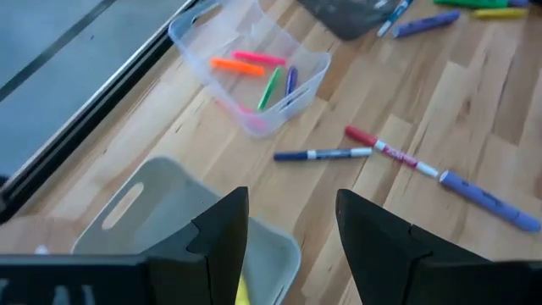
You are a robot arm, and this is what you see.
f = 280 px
Q: Give the end-effector-frame move to the white bin located at <162, 213>, all three parts.
(1) right: 15.2 cm, down: 13.3 cm, forward: 20.5 cm
(2) right: 15.2 cm, up: 13.3 cm, forward: 20.5 cm
(3) left: 15.2 cm, up: 13.3 cm, forward: 20.5 cm
(4) left: 15.2 cm, down: 13.3 cm, forward: 20.5 cm
A: (4)
